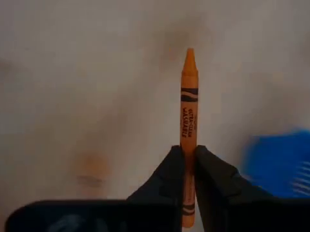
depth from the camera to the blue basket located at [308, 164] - 23.0 cm.
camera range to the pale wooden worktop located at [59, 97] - 15.1 cm.
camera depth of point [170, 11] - 17.4 cm.
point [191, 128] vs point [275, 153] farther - Point [275, 153].
